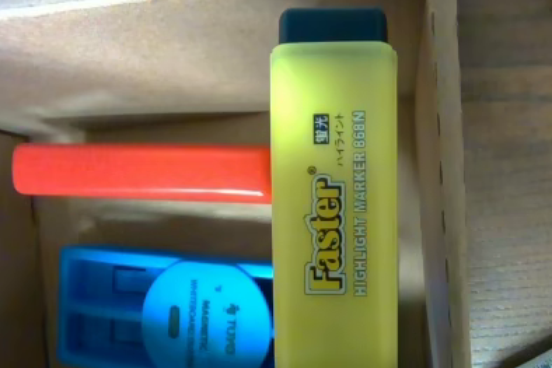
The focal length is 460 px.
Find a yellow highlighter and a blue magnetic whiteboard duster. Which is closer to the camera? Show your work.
Yellow highlighter: at (334, 60), depth ≈ 7.5 cm
Blue magnetic whiteboard duster: at (166, 315), depth ≈ 18.0 cm
Compare the depths: 7.5 < 18.0
Closer: yellow highlighter
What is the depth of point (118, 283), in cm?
18.8
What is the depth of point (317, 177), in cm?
7.6
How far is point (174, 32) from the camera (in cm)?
11.9
